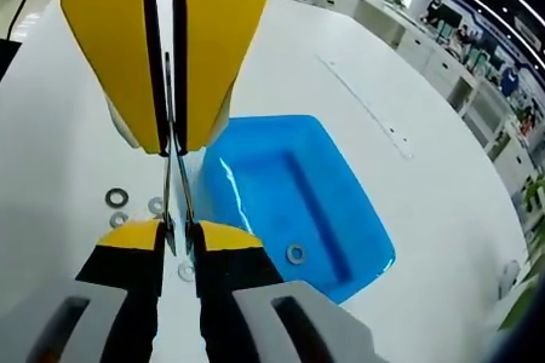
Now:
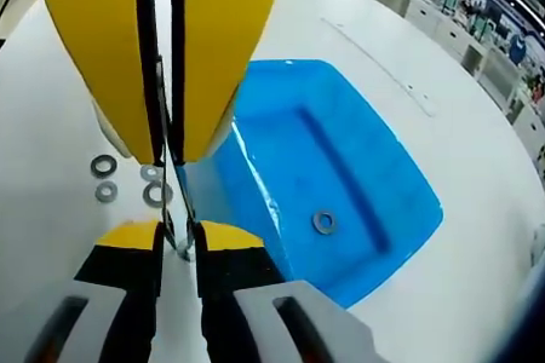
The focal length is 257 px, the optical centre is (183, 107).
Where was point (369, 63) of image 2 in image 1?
[355, 105]
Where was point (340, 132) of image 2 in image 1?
[318, 178]
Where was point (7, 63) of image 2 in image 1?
[19, 77]
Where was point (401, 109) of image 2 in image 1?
[379, 152]
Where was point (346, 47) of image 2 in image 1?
[335, 88]
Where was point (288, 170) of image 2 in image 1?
[270, 208]
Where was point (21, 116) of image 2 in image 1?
[35, 141]
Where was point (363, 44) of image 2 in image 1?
[352, 83]
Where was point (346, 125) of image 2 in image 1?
[323, 173]
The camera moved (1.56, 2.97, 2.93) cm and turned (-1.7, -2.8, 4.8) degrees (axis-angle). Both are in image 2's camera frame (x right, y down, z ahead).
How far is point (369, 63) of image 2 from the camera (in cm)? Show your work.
Same point in image 1: (355, 105)
Lens distortion: too large to triangulate
Depth by eye ≈ 32.3 cm
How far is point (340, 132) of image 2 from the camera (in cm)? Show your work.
Same point in image 1: (318, 178)
Lens distortion: too large to triangulate
Depth by eye ≈ 18.2 cm
